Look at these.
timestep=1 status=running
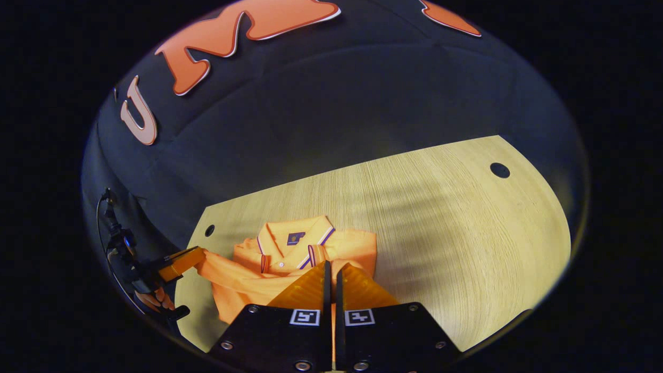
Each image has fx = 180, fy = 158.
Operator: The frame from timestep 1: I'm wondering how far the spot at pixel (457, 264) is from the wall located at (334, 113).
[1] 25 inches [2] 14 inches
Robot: 2
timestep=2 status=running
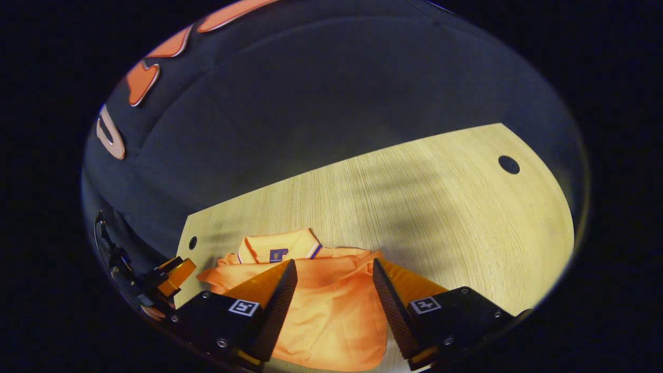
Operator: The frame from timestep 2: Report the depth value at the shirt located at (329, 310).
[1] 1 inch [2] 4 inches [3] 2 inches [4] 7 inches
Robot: 4
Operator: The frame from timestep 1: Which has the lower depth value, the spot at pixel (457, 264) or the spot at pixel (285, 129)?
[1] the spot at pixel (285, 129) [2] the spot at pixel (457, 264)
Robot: 2
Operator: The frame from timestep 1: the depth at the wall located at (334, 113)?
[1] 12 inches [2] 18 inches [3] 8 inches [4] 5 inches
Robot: 1
